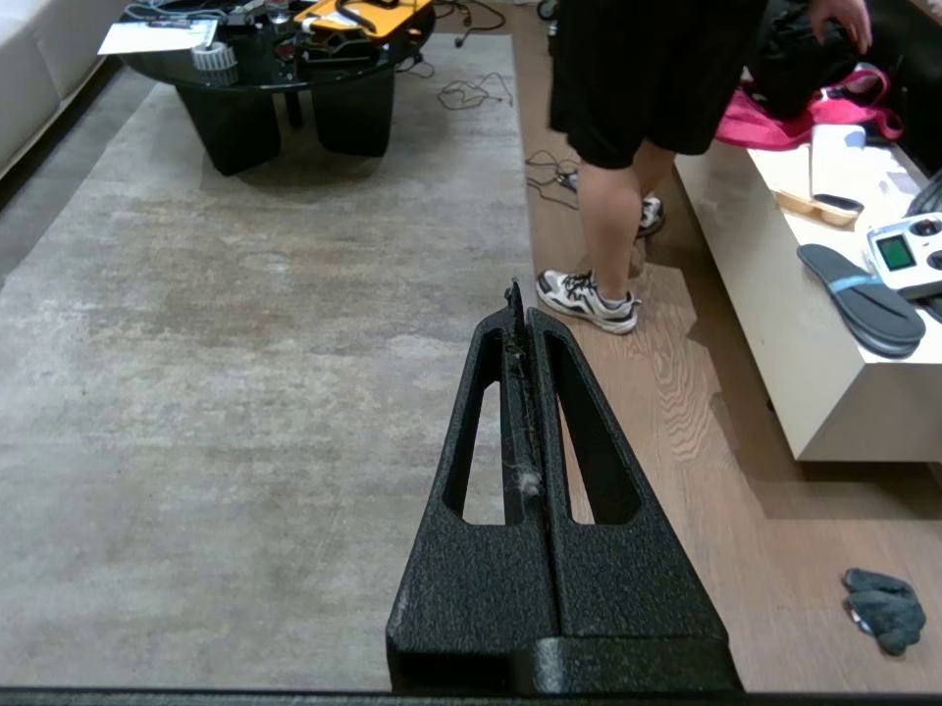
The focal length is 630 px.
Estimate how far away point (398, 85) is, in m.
2.479
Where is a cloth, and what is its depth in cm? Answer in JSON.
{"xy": [886, 611], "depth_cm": 110.0}
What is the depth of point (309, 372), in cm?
150.7
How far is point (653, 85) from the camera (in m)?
1.233
